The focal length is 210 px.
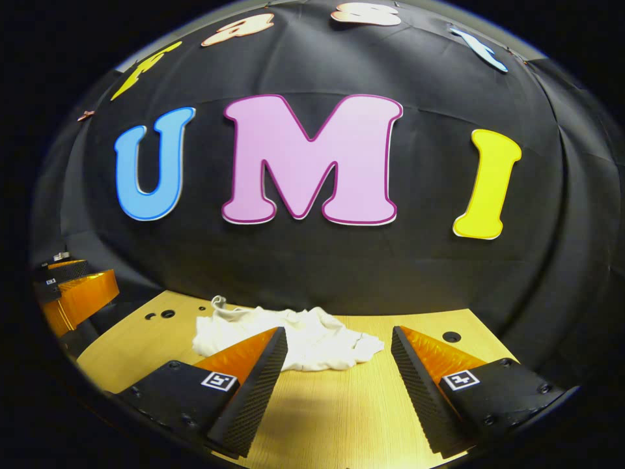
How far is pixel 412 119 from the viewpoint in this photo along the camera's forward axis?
33.6 cm

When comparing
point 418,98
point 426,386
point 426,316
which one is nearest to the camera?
point 426,386

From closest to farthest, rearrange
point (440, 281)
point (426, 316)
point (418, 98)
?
1. point (418, 98)
2. point (440, 281)
3. point (426, 316)

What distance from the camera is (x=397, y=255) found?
0.451 m

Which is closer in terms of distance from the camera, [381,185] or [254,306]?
[381,185]

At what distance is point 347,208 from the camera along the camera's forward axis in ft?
1.344

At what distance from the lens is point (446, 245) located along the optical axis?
425mm

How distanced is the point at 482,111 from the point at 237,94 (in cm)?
57.5

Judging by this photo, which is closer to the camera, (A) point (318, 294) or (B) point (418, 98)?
(B) point (418, 98)

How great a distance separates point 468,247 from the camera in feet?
1.372

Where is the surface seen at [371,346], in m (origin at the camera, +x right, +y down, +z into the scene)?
(0.135, 0.309, 0.427)

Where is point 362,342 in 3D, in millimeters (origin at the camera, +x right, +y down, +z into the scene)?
(116, 303, 439)

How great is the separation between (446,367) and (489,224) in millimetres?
495

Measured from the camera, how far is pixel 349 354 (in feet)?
1.314

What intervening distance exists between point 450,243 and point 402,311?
279mm

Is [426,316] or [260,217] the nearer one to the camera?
[260,217]

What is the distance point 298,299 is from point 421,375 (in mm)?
522

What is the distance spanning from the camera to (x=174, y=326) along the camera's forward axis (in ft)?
1.561

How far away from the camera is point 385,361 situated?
0.378 m

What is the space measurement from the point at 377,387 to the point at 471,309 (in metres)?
0.468

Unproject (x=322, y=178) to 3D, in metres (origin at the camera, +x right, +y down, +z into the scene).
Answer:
(0.018, -0.123, 0.391)

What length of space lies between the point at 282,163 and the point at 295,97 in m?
0.169

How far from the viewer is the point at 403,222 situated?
414mm
